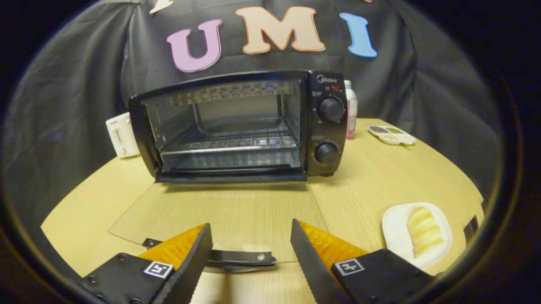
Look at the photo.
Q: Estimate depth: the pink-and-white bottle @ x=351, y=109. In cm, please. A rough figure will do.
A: 45 centimetres
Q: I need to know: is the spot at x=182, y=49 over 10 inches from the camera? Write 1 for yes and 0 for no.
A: 1
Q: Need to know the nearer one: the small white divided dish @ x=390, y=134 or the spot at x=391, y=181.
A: the spot at x=391, y=181
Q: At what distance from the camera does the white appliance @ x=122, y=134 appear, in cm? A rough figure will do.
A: 40 centimetres
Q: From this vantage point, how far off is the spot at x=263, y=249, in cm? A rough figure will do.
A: 18 centimetres
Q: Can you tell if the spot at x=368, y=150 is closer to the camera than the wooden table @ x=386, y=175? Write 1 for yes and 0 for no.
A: 0
